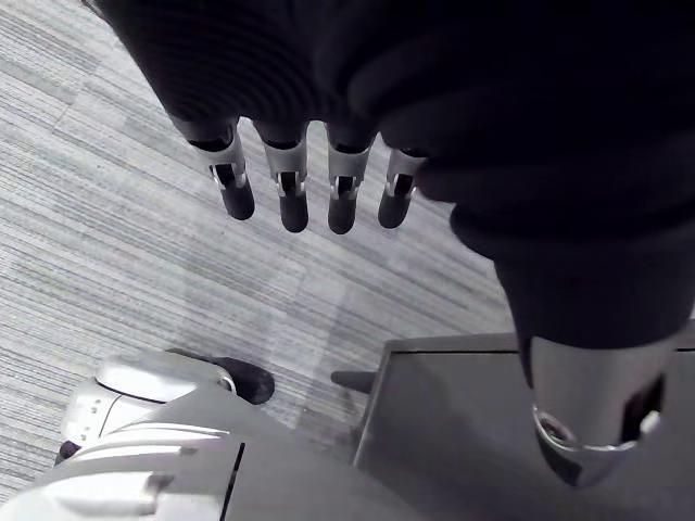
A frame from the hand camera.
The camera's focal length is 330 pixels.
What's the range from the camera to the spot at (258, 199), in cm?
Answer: 62.1 centimeters.
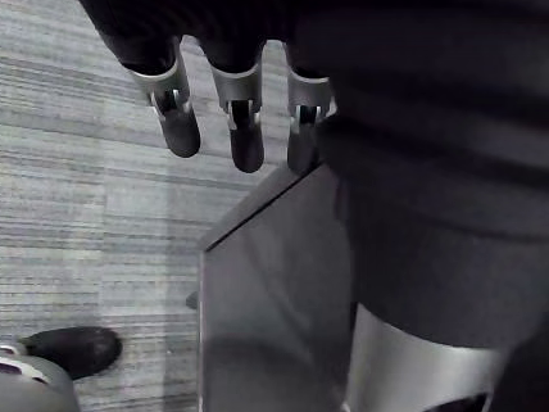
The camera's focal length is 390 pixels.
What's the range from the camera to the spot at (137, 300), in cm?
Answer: 59.1 centimeters.
